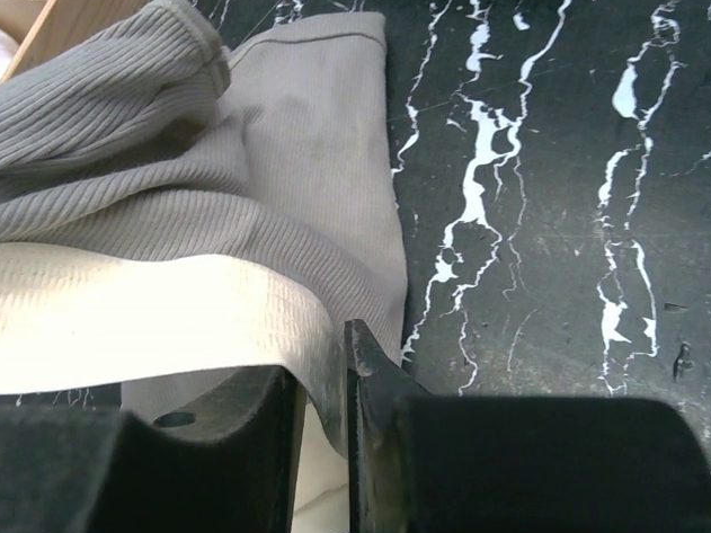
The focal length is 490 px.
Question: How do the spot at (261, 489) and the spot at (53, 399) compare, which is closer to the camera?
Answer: The spot at (261, 489).

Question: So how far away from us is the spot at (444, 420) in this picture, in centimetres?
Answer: 3.4 cm.

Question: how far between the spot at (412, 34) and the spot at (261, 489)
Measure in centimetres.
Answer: 24.6 cm.

